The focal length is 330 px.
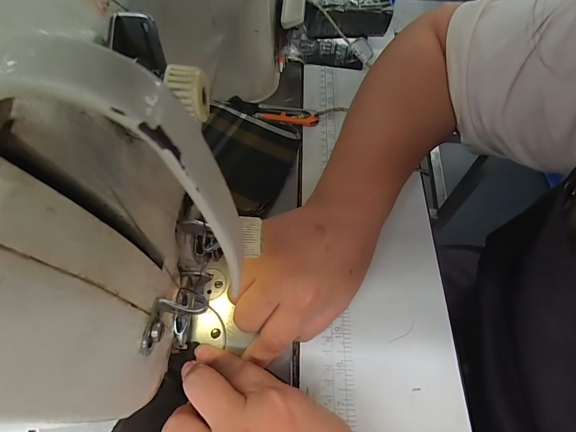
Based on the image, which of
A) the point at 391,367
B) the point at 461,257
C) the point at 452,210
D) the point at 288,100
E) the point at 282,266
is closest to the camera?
the point at 282,266

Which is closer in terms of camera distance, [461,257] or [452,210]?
[461,257]

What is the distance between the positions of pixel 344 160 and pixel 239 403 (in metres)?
0.19

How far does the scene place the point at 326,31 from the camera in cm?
37.2

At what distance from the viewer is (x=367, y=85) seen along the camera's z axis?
0.32 metres

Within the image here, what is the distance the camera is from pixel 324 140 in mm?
350

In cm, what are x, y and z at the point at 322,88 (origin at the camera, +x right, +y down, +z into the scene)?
(4.0, -14.7, 38.5)

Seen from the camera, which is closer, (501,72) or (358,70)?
(501,72)

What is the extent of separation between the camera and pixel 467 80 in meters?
0.28

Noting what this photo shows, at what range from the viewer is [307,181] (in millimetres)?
329

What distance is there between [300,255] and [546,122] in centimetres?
20.1

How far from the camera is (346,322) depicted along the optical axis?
26.2 cm

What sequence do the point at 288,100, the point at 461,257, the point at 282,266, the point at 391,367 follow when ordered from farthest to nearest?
the point at 461,257
the point at 288,100
the point at 391,367
the point at 282,266

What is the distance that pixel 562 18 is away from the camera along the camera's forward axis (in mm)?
227

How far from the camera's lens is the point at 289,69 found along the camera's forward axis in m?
0.40

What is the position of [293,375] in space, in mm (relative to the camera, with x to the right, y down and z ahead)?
(4, 119, 249)

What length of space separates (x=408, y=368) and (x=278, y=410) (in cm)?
11.7

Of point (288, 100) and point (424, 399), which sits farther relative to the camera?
point (288, 100)

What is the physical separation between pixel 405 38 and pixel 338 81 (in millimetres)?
99

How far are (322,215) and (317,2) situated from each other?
0.25m

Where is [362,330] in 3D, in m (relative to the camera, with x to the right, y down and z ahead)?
(0.058, 0.089, 0.259)

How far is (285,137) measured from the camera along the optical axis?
342 mm

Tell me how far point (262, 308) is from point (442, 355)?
14.1 centimetres
